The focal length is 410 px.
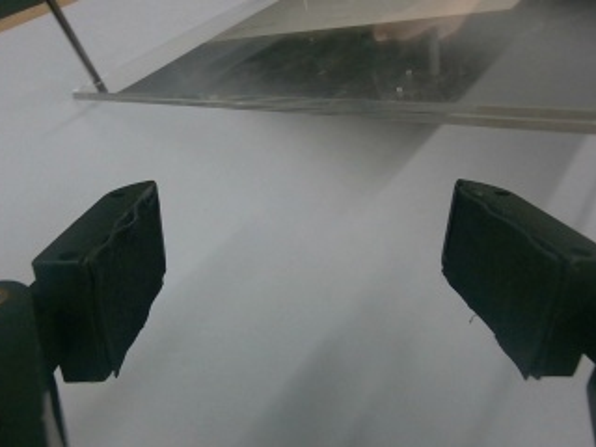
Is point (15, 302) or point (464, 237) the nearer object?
point (15, 302)

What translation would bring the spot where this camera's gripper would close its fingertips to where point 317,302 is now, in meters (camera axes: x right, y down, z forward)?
(0.008, 0.035, 0.046)

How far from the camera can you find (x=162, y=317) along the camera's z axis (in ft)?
0.498

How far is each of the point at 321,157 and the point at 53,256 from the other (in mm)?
156

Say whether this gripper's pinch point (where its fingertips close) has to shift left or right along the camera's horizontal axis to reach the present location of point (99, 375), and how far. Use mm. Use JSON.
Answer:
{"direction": "left", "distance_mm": 38}

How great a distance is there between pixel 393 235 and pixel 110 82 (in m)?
0.224

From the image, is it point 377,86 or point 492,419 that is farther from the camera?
point 377,86

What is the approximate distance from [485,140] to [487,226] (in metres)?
0.139

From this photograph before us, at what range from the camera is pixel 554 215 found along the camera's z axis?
17.7 centimetres

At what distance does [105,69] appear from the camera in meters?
0.288

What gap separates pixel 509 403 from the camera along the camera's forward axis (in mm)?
128

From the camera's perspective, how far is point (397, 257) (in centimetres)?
16.5

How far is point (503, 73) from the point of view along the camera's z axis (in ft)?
0.832

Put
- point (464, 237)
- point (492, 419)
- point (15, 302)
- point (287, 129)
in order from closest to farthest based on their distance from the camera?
point (15, 302) → point (464, 237) → point (492, 419) → point (287, 129)

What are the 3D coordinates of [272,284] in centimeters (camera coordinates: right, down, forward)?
(-1.0, 2.4, 16.0)

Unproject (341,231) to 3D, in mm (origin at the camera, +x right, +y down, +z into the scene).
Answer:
(19, 4, 176)

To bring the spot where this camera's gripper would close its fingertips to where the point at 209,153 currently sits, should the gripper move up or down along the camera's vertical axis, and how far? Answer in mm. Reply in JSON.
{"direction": "up", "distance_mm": 33}

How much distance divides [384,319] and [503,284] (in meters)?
0.065

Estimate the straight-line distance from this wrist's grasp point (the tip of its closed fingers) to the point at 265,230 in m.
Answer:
0.073

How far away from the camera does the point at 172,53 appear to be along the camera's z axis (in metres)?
0.300

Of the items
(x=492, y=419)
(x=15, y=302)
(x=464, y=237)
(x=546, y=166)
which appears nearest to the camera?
(x=15, y=302)

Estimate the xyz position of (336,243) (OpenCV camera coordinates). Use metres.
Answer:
(0.016, 0.008, 0.172)

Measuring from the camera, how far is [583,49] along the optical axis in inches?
10.60

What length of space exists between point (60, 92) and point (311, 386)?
0.857 feet

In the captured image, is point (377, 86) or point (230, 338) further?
point (377, 86)

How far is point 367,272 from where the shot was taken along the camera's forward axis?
6.36 inches

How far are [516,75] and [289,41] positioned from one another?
154 millimetres
